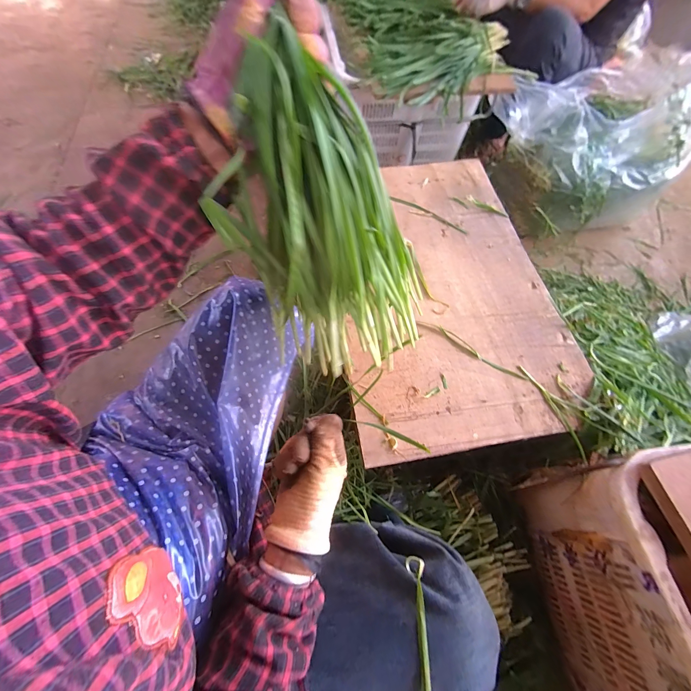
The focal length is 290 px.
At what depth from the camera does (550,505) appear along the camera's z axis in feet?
1.801

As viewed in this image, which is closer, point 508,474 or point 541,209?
point 508,474

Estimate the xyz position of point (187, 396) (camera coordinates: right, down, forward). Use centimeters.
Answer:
(-21.0, 6.8, 38.9)

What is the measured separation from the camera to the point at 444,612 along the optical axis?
0.887 ft

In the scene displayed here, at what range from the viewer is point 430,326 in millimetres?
582

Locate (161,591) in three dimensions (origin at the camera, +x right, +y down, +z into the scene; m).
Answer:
(-0.138, 0.184, 0.220)

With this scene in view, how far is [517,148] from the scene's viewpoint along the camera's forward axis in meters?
0.937

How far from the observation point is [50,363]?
237 mm

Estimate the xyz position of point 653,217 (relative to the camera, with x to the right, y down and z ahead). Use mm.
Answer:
(1198, -497, 1140)

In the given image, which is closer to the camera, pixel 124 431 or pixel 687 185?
pixel 124 431

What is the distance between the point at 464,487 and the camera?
653 mm

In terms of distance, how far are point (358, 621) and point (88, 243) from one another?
416 millimetres

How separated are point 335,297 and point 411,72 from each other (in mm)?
818

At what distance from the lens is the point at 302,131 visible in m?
0.212

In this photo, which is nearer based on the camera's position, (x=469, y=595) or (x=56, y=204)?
(x=56, y=204)

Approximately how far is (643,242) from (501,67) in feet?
2.655

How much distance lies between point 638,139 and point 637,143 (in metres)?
0.011

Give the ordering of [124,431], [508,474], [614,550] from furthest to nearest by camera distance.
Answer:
[508,474]
[614,550]
[124,431]

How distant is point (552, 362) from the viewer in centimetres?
56.1

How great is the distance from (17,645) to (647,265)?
1.555m

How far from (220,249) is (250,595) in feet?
3.012

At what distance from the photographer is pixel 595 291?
0.921 metres

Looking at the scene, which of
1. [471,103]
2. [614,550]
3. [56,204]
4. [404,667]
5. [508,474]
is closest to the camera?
[56,204]
